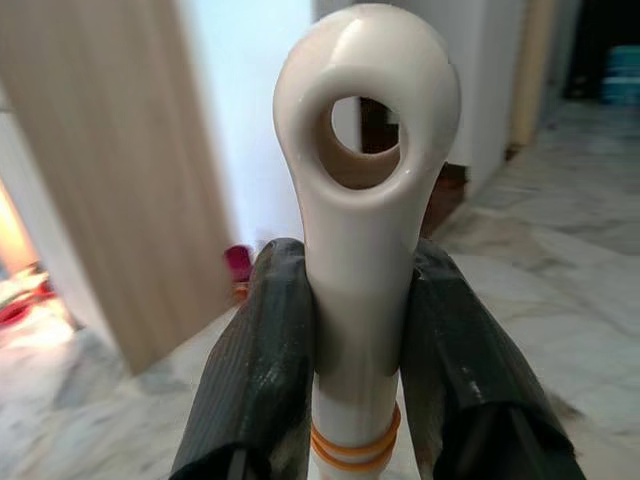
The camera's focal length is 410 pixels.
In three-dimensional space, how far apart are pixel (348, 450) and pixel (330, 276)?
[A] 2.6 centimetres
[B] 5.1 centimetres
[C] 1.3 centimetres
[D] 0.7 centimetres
[B] 5.1 centimetres
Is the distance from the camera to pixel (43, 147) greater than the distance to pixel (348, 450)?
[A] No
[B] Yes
[B] Yes
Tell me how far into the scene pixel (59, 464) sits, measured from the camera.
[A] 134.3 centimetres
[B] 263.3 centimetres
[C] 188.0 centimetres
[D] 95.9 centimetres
[D] 95.9 centimetres
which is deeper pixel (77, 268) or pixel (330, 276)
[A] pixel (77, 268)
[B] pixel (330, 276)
[A] pixel (77, 268)
